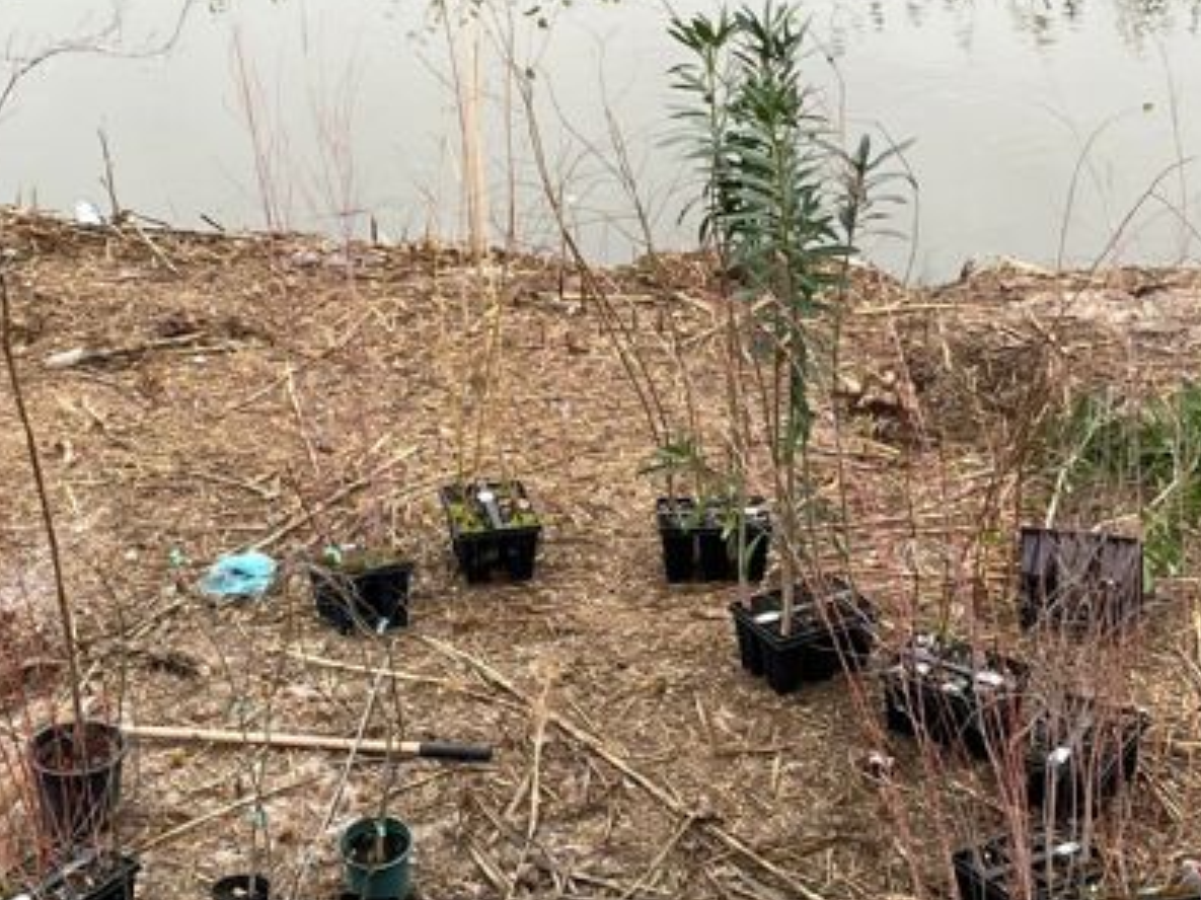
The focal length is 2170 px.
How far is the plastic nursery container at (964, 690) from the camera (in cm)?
386.5
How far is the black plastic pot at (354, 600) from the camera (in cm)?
432.2
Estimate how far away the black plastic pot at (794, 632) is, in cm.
411.7
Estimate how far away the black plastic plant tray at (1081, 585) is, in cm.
406.2
